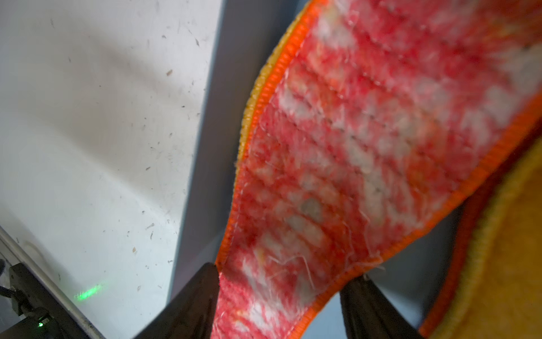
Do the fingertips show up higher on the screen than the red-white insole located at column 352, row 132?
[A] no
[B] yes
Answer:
[A]
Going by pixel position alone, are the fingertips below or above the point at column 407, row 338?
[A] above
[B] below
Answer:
[A]
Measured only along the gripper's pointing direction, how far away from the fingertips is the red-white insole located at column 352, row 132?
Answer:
1.1 cm
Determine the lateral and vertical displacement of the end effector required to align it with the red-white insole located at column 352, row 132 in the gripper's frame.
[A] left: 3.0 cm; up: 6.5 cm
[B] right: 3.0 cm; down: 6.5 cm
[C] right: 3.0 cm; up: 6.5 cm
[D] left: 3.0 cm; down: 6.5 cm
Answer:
[C]
